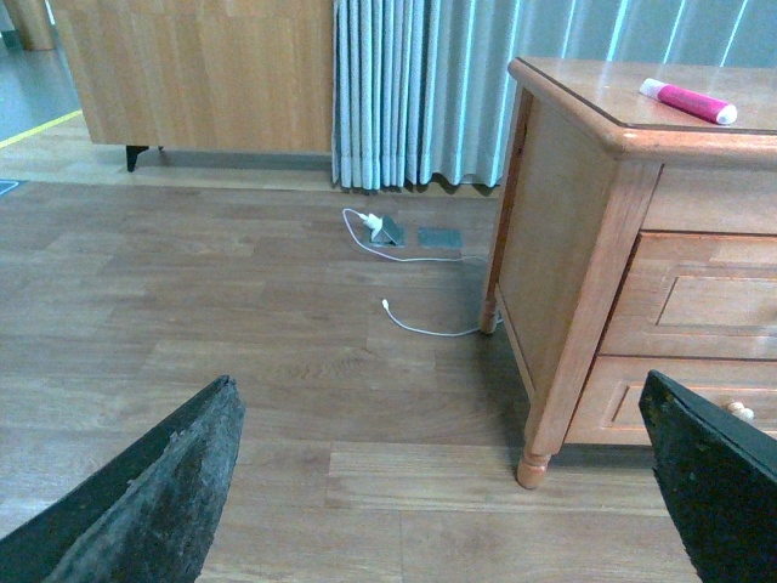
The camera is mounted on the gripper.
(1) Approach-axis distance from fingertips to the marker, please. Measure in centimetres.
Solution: ~35.9cm.
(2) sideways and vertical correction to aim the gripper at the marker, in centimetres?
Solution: Right by 26.6cm and up by 0.2cm.
